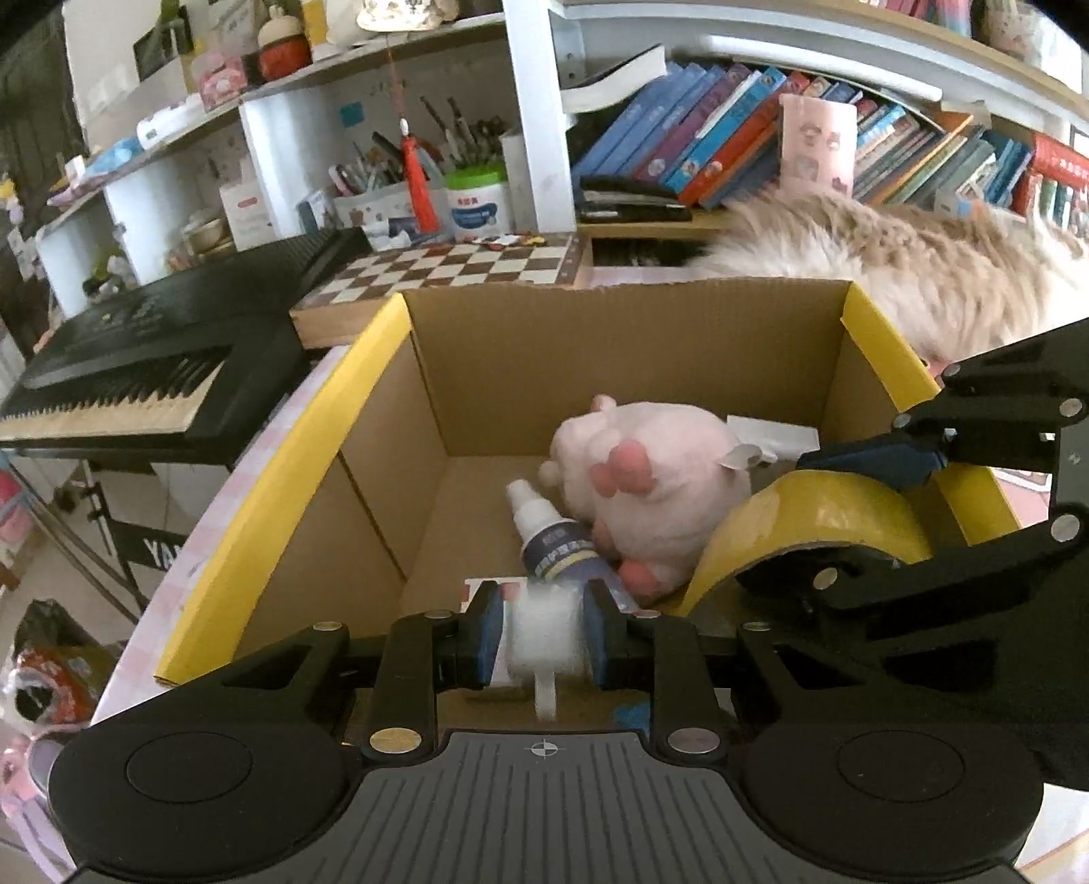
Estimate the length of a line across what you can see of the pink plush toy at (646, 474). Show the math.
Physical span ≈ 7.4 cm
Edges: (594, 540), (700, 408)
Span in pixels = √((700 - 594)² + (540 - 408)²) = 169 px
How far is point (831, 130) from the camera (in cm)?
36.5
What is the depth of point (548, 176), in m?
0.463
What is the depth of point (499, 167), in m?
0.552
